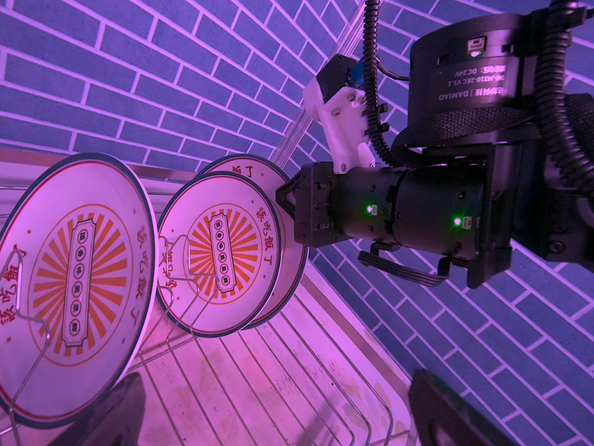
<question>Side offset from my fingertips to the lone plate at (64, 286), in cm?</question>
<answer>16.8 centimetres to the left</answer>
